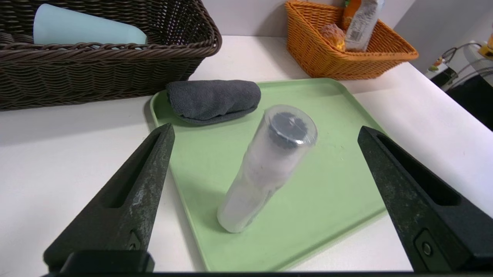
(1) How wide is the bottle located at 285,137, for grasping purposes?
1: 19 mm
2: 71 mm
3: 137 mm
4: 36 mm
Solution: 4
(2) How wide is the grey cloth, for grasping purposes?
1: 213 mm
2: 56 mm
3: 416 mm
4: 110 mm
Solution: 2
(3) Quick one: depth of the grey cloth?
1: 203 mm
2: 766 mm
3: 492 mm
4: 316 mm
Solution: 4
